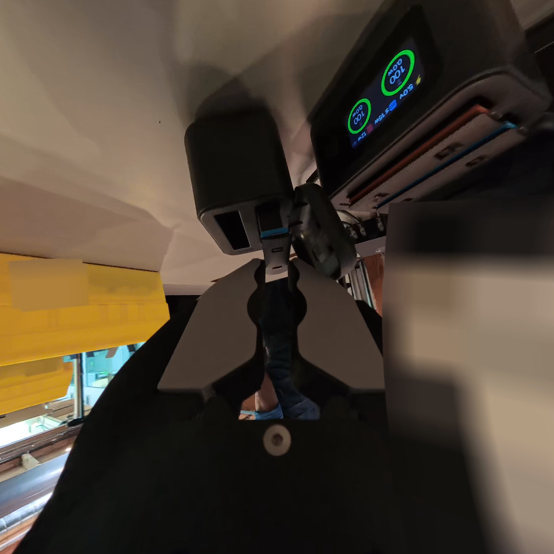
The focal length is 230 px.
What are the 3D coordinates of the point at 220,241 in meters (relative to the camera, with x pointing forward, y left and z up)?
(0.137, 0.034, 0.021)

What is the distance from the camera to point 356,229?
0.292 metres

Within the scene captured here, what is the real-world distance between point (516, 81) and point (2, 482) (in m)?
5.837

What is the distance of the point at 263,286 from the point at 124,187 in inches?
4.87

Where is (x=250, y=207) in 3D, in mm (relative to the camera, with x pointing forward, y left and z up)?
(105, 12, 32)

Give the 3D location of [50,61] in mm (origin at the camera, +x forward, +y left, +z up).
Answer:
(84, 81, 78)

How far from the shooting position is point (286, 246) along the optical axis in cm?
11.7

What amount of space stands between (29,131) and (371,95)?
0.500 ft

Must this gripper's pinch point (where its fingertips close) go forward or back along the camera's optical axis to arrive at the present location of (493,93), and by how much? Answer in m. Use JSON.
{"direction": "back", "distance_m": 0.077}

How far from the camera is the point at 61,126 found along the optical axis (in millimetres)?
108

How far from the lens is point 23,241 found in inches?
8.09

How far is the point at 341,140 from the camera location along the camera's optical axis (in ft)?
0.346

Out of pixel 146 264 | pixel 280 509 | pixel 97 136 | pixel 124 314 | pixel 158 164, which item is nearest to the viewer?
pixel 280 509

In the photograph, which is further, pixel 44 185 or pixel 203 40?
pixel 44 185

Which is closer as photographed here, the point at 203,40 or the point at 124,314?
the point at 203,40

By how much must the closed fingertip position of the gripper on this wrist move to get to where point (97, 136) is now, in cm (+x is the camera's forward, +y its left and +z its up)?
(-2.7, 9.0, 6.2)

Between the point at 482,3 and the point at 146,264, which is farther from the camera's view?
the point at 146,264

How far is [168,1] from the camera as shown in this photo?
0.242 ft

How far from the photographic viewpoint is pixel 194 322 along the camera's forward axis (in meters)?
0.084

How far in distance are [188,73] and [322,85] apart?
0.196ft

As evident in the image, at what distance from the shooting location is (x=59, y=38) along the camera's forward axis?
78mm

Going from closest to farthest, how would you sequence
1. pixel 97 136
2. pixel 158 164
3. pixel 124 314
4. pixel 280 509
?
pixel 280 509
pixel 97 136
pixel 158 164
pixel 124 314

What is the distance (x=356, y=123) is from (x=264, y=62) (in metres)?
0.045

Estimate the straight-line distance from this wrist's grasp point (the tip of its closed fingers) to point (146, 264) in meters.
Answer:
0.253

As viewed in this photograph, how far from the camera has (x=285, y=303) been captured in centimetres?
143.7

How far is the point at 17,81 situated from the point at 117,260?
22.9 centimetres

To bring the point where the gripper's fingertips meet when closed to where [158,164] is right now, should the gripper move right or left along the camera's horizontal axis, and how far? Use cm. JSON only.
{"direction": "left", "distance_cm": 7.2}
